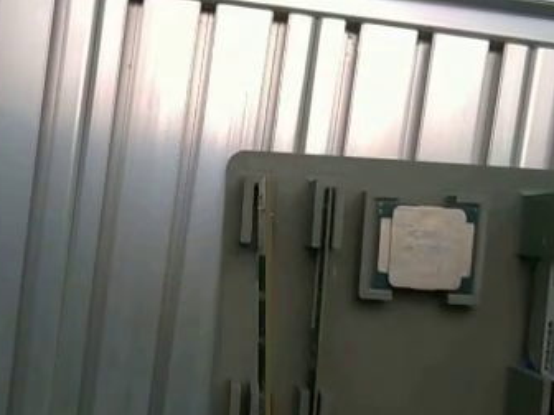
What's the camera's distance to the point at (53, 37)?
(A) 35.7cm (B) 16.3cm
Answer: (A) 35.7cm
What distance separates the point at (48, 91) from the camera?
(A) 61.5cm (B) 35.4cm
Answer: (B) 35.4cm
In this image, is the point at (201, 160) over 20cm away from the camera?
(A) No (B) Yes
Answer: (B) Yes
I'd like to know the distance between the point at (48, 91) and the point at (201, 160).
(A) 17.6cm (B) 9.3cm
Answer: (B) 9.3cm
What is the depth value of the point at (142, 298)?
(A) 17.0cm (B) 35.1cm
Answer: (B) 35.1cm
